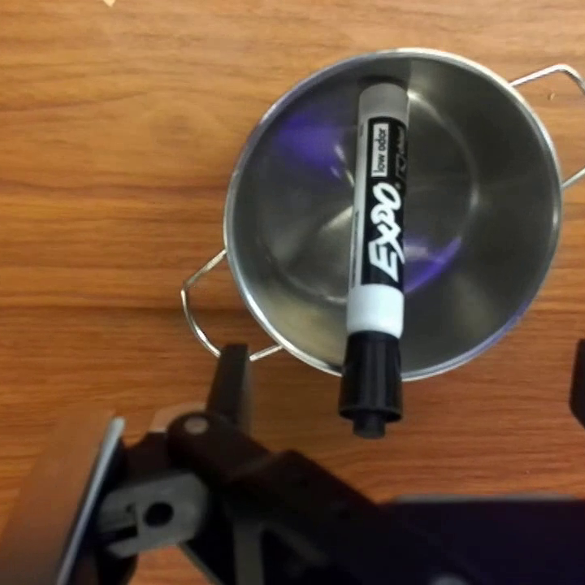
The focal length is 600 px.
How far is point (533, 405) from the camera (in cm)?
26.7
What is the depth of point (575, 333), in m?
0.259
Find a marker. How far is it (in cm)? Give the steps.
Location: (370, 379)
Endpoints: (351, 258), (404, 259)
Size in pixels = √((404 − 351)² + (259 − 258)²) = 53 px
Physical size ≈ 1.6 cm
Depth = focal length × physical size / size in pixels = 600 × 1.6 / 53 = 18.1 cm
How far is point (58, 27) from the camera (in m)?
0.220
